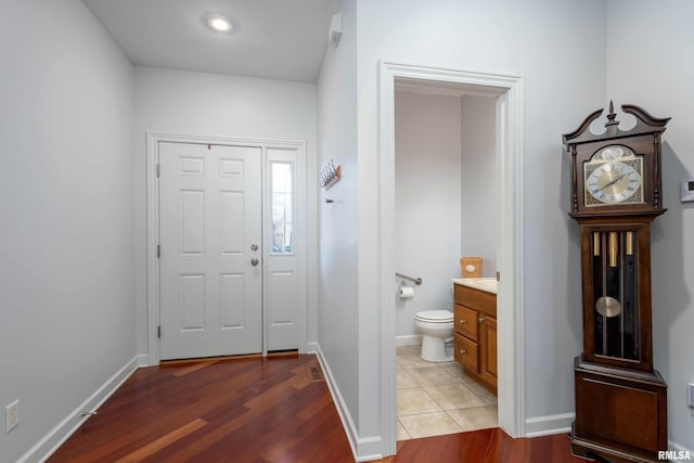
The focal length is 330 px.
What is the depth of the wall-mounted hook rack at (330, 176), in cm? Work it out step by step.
Edge pixels: (330, 160), (330, 187)
Actual size ≈ 21.2 cm
Apparent size = 187 − 160 = 27 px
Distance = focal length × actual size / apparent size = 330 × 21.2 / 27 = 259.1 cm
